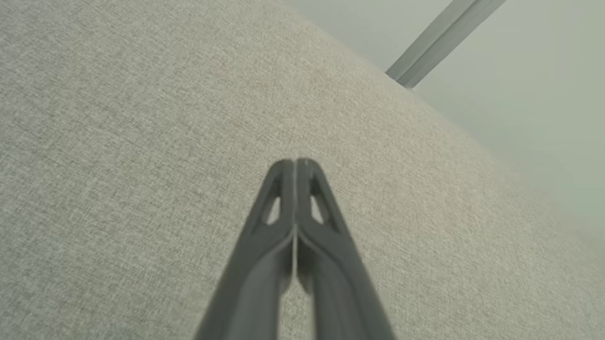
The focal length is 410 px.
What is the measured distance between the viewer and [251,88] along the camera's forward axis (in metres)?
0.268

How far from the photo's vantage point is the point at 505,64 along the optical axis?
0.726m

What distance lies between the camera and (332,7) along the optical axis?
0.721 m

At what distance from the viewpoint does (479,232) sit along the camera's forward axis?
1.078 feet

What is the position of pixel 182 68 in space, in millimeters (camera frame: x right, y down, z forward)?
(-72, -61, 240)

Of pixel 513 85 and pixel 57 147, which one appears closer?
pixel 57 147

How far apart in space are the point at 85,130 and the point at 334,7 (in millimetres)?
627

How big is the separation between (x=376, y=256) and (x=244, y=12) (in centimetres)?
22.1

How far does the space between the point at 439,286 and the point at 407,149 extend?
12.2cm

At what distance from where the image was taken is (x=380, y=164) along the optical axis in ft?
0.990

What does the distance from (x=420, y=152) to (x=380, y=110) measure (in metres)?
0.049

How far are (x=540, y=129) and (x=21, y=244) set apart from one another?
2.838ft

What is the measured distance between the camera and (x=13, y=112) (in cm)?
16.5

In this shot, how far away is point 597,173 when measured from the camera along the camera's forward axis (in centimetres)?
84.6

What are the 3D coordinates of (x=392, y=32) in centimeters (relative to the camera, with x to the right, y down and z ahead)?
(16.5, -25.4, 74.8)

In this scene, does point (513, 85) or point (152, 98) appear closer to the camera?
point (152, 98)

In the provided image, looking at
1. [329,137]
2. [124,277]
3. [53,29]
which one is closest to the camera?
[124,277]

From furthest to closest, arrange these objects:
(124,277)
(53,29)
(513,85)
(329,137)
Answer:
1. (513,85)
2. (329,137)
3. (53,29)
4. (124,277)

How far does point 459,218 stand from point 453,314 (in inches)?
3.57

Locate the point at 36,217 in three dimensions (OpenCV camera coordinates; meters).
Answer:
(-0.100, 0.018, 0.150)

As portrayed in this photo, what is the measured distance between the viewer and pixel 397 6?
0.713 meters

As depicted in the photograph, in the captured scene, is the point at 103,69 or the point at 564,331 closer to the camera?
the point at 103,69

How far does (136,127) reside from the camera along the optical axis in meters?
0.197
